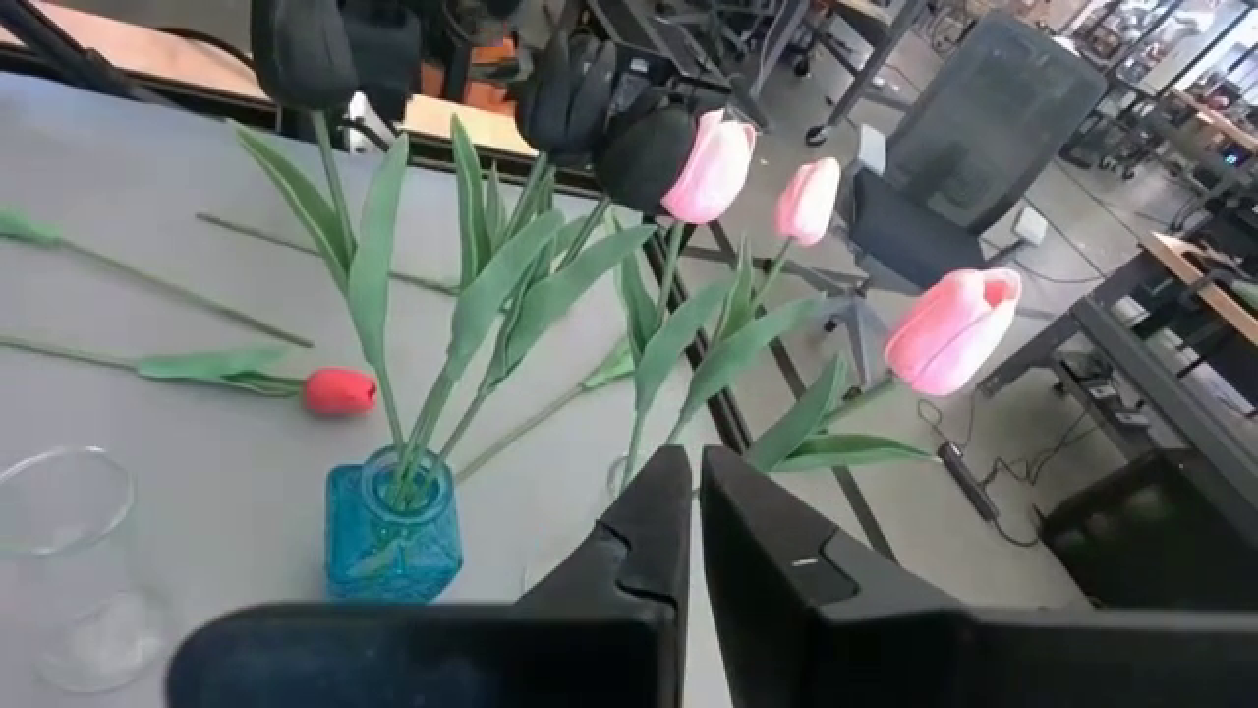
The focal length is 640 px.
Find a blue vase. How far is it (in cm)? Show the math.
Pixel: (396, 547)
Edge pixels: (328, 522), (457, 526)
Apparent size = sqrt((457 - 328)^2 + (526 - 522)^2) = 129 px
Physical size: about 6.4 cm
Distance from the camera = focal length * physical size / apparent size = 640 * 6.4 / 129 = 31.8 cm
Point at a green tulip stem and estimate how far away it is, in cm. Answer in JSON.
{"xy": [221, 223], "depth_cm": 52.5}
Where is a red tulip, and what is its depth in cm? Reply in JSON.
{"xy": [339, 394], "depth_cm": 44.2}
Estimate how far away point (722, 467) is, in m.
0.09
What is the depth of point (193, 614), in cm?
34.8
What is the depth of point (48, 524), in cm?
24.3
